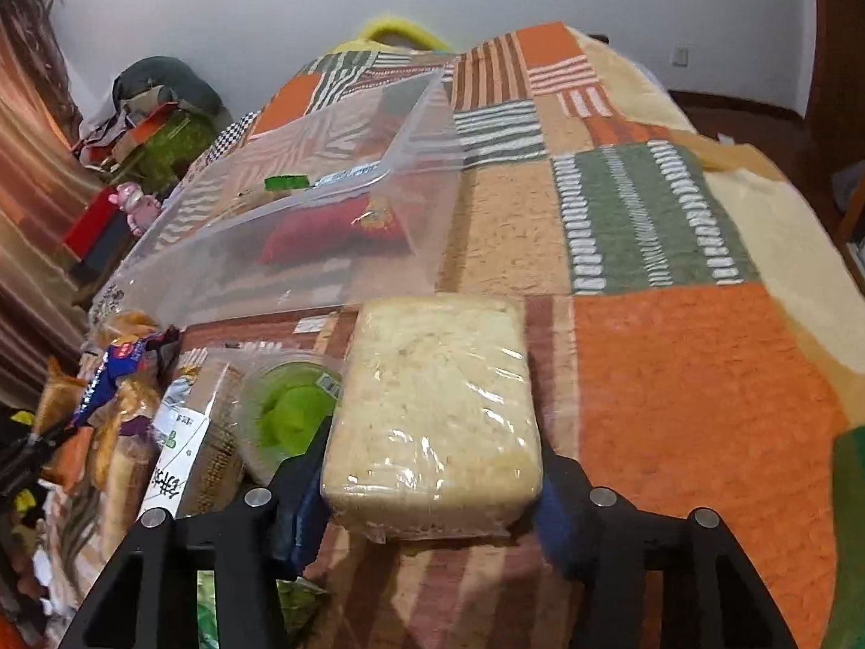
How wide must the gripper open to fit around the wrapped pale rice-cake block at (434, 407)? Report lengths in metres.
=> My estimate is 0.05 m.
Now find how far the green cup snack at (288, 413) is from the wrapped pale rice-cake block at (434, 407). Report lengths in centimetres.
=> About 6 cm.
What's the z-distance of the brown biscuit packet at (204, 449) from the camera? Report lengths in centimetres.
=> 12 cm from the camera.
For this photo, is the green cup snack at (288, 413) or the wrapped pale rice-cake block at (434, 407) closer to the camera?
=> Should be the wrapped pale rice-cake block.
